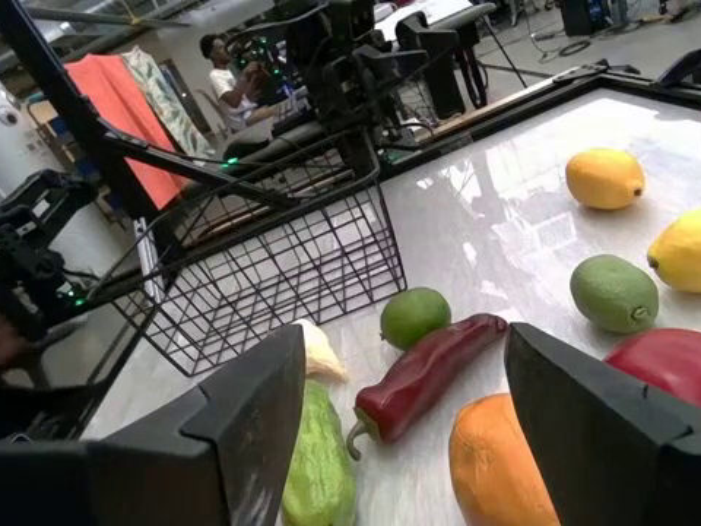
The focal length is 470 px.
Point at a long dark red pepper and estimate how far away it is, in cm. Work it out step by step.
Pixel: (400, 399)
Opposite edges: (399, 358), (437, 398)
Span in the image = sqrt((437 - 399)^2 + (398 - 358)^2) = 55 px
True span ≈ 3.5 cm
Depth = focal length * true span / span in the image = 470 * 3.5 / 55 = 29.9 cm
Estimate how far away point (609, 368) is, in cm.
8.0
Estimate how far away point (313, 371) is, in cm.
38.4
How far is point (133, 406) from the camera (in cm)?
47.1
